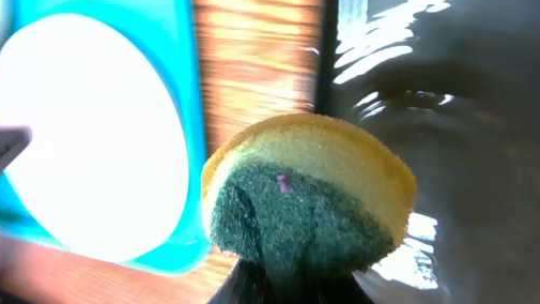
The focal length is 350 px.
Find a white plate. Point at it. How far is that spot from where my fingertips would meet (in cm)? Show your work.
Where the fingertips would meet: at (289, 237), depth ≈ 9.5 cm
White plate: at (98, 171), depth ≈ 29.1 cm
Forward = object depth - fingertip depth = 29.1 - 9.5 = 19.6 cm
Right of the fingertips ≈ -16.1 cm
Down from the fingertips ≈ 1.7 cm
Straight-line distance = sqrt(forward^2 + right^2 + down^2) = sqrt(19.6^2 + (-16.1)^2 + 1.7^2) = 25.4 cm
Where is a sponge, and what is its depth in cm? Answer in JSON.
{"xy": [310, 187], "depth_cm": 7.2}
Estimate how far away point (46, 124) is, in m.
0.30
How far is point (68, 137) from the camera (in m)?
0.30
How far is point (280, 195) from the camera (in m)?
0.07
